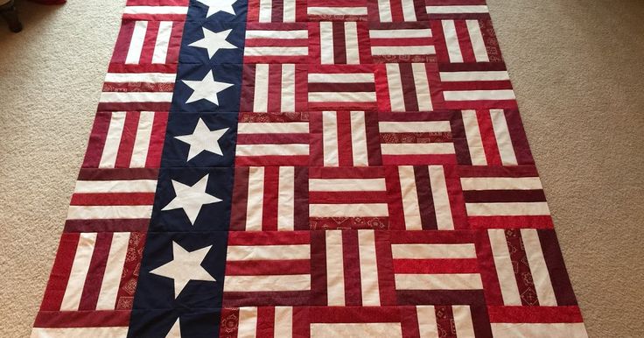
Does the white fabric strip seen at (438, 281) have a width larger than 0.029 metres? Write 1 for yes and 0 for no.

1

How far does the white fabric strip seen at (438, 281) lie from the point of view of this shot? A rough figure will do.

2.1 metres

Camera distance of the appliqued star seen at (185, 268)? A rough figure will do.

2.1 metres

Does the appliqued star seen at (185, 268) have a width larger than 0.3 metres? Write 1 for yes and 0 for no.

0

